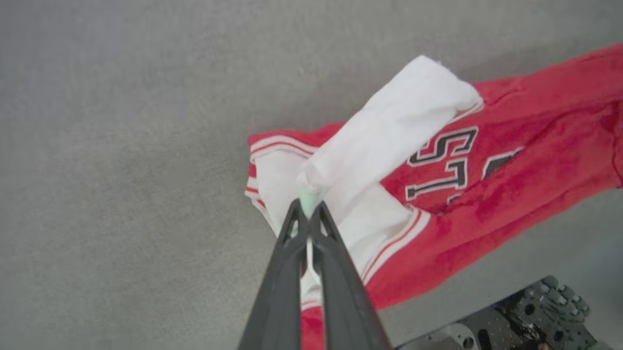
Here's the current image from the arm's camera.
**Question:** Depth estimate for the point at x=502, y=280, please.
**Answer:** Roughly 25.0 centimeters.

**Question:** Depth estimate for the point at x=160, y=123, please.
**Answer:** Roughly 21.2 centimeters.

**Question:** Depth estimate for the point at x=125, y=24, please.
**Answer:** Roughly 21.9 centimeters.

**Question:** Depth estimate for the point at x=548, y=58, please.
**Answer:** Roughly 24.6 centimeters.

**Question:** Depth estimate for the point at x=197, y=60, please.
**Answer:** Roughly 21.7 centimeters.

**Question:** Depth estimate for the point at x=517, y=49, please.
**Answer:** Roughly 24.1 centimeters.

